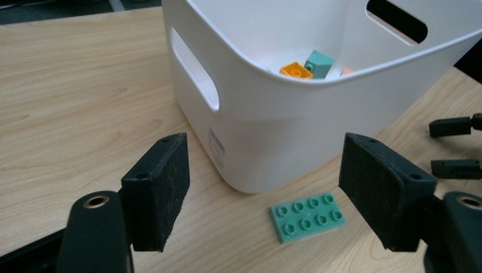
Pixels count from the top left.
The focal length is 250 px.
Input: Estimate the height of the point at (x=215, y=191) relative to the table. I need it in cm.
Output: 0.0
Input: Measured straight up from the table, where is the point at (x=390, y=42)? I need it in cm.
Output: 8.0
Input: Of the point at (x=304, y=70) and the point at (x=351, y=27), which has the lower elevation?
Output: point at (x=304, y=70)
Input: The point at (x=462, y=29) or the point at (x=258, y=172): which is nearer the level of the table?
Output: point at (x=258, y=172)
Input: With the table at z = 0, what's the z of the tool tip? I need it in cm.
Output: 12.5
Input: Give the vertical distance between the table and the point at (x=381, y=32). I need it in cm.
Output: 8.2
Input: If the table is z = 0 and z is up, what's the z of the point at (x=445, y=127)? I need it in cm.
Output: 2.2
